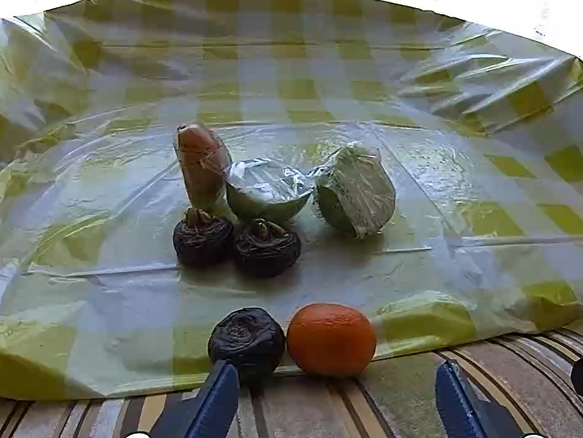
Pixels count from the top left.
> For the yellow checked plastic cloth and the orange, which is farther from the camera?
the yellow checked plastic cloth
> What's the minimum gripper opening that fits around the orange (cm)?
4.1 cm
> Can you estimate how far the yellow checked plastic cloth at x=20, y=268 is from the orange at x=330, y=338 (cm)?
21.6 cm
